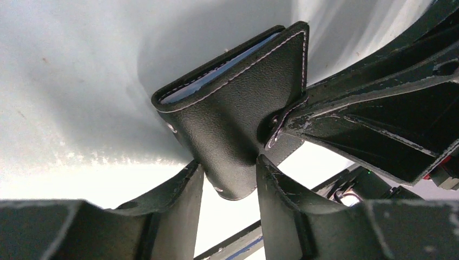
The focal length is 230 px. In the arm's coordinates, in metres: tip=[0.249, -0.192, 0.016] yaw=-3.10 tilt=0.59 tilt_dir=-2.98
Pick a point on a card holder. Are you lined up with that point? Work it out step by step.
Card holder: pixel (218, 106)
Going straight down, the gripper lands at: (228, 160)
Gap right in the picture ≈ -0.009 m
Gap up in the picture ≈ 0.052 m
Picture right, in the arm's axes = (cos(yaw), sin(yaw)) = (cos(-3.10), sin(-3.10)) = (-0.999, -0.042)
Picture up, in the arm's axes = (-sin(yaw), cos(yaw)) = (0.042, -0.999)
Move = gap right · picture right + gap up · picture up = -0.009 · (-0.999, -0.042) + 0.052 · (0.042, -0.999) = (0.011, -0.052) m
Target = tip + move = (0.249, -0.192) + (0.011, -0.052) = (0.260, -0.244) m
Length of the move = √(0.011² + (-0.052)²) = 0.053 m
Lined up (within 0.02 m)? 0.053 ≥ 0.02, so no
